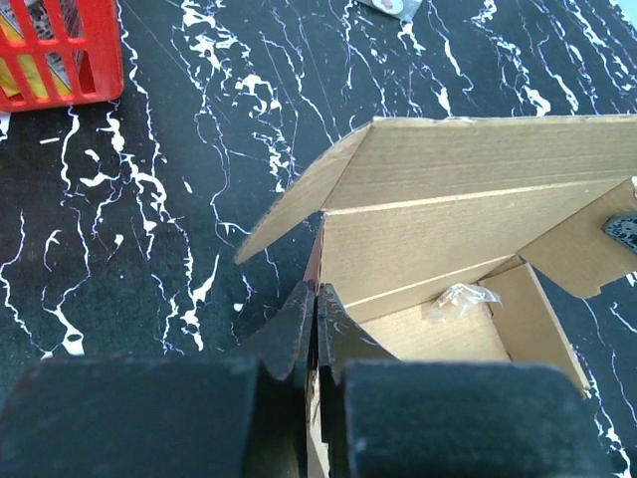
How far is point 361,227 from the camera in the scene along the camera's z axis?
148mm

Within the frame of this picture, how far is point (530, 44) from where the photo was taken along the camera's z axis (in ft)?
1.530

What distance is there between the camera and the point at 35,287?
23.2cm

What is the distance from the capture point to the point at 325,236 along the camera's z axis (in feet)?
0.473

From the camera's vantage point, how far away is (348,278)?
188mm

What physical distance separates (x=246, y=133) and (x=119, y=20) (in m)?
0.148

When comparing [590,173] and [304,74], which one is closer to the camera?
[590,173]

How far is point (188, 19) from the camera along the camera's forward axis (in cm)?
34.2

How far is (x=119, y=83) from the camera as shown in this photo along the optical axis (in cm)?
27.1

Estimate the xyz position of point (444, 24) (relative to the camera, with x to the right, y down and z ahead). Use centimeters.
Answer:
(14.1, -24.8, 43.6)

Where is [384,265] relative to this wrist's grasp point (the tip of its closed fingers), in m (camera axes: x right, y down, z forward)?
(0.034, -0.008, 0.042)

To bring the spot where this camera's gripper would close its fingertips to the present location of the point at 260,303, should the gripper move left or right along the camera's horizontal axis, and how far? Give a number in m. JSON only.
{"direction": "left", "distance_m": 0.039}

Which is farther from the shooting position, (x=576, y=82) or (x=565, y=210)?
(x=576, y=82)

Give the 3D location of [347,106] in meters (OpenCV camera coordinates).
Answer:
(0.025, -0.124, 0.352)

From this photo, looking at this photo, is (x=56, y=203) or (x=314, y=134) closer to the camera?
(x=56, y=203)

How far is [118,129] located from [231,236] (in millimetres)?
117

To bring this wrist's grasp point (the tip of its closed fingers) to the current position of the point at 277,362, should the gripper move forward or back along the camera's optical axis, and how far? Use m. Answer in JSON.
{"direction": "back", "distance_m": 0.075}

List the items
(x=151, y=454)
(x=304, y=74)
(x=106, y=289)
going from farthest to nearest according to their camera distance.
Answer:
(x=304, y=74)
(x=106, y=289)
(x=151, y=454)

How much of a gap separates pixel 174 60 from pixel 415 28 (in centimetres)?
26.0

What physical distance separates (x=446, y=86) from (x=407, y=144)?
1.094 feet

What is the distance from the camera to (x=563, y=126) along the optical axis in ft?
0.419

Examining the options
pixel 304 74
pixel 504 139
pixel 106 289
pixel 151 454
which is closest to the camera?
pixel 151 454

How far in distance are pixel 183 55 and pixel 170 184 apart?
126mm

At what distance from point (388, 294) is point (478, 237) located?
6.2 centimetres

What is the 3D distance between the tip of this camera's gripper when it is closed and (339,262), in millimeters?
25

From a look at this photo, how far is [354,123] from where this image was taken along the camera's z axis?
0.346 metres

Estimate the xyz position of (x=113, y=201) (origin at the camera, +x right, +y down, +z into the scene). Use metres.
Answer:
(-0.141, -0.028, 0.264)
